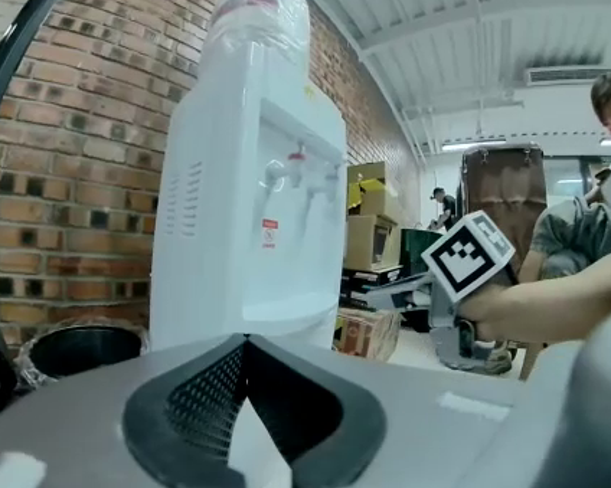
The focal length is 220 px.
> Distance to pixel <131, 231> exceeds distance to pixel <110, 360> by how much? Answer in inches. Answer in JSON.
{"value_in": 3.9}
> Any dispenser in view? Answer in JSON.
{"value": true}
